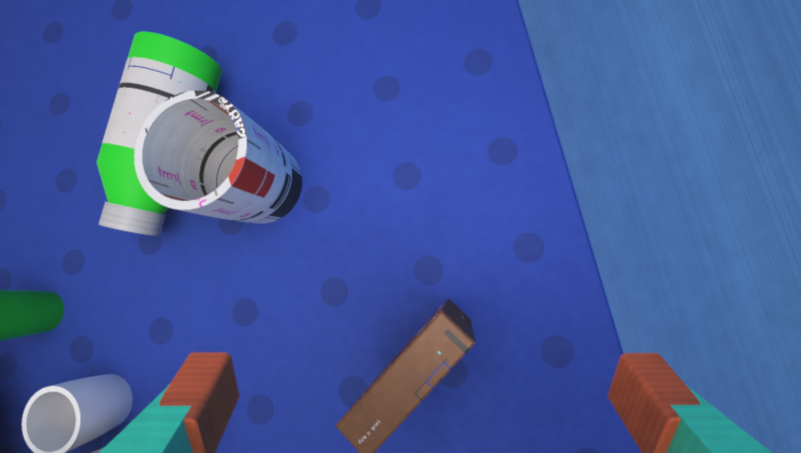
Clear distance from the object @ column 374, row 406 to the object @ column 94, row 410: 15 cm
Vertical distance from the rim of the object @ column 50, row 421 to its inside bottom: 3 cm
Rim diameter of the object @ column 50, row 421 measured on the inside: 3 cm
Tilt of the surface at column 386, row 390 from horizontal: 0°
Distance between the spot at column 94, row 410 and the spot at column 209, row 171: 14 cm
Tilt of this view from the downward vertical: 11°
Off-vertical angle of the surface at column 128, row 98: 87°
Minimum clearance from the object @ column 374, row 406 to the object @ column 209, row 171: 10 cm
